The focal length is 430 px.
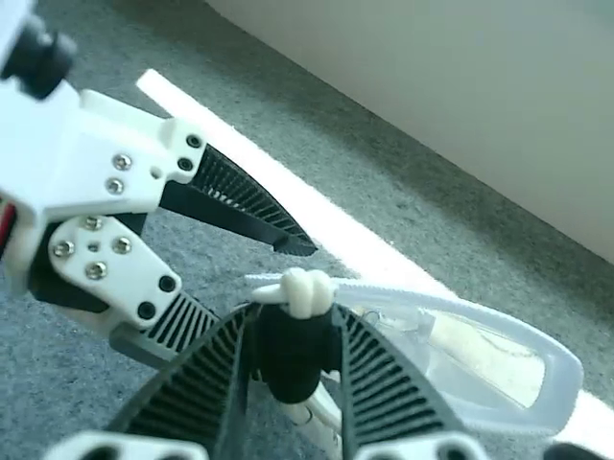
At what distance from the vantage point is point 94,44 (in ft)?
1.75

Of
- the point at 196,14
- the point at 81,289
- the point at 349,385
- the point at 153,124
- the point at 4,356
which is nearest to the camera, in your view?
the point at 349,385

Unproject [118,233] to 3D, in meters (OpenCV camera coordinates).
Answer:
(-0.059, 0.001, 0.127)

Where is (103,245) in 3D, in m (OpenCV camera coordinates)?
(-0.061, 0.004, 0.124)

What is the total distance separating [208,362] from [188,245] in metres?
0.27

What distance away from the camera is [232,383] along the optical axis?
93mm

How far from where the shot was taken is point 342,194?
45.0cm

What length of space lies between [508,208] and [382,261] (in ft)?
0.69

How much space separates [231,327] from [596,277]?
473 mm

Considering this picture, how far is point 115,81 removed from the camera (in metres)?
0.49

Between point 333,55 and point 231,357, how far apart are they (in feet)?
1.83

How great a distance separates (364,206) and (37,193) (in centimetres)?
35.5

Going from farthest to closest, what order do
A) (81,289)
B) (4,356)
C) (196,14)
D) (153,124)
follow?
(196,14)
(4,356)
(153,124)
(81,289)

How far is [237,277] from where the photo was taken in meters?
0.34

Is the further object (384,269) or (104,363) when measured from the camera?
(384,269)

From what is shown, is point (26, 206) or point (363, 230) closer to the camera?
point (26, 206)

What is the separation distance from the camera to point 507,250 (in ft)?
1.50

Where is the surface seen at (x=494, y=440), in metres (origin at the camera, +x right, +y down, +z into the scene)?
(0.121, 0.145, 0.300)

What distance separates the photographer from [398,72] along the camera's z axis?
544mm

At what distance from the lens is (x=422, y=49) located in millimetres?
513

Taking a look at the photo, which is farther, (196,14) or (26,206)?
(196,14)

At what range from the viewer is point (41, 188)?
0.11 meters
